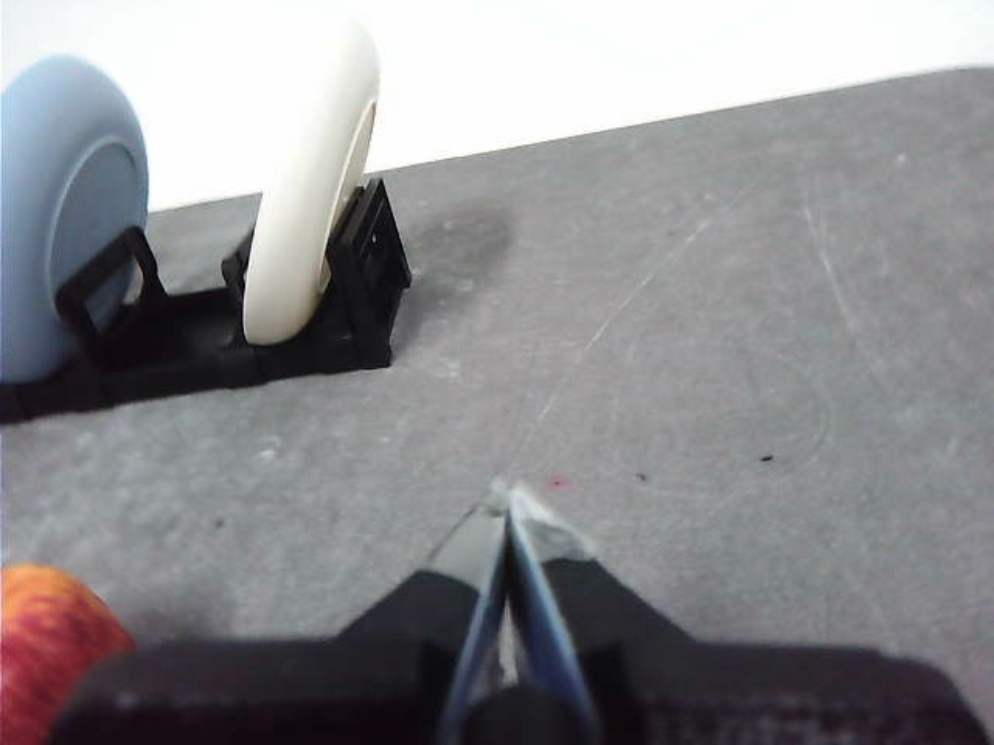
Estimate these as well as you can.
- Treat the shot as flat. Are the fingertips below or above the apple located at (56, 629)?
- above
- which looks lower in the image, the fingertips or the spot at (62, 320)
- the fingertips
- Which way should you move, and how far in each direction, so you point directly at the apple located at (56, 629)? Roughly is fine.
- 138 mm to the left, 78 mm down
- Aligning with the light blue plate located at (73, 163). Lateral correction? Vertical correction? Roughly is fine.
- 236 mm to the left, 39 mm up
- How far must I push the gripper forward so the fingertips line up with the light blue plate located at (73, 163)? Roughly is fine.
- 283 mm
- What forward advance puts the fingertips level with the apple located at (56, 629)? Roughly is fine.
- 55 mm
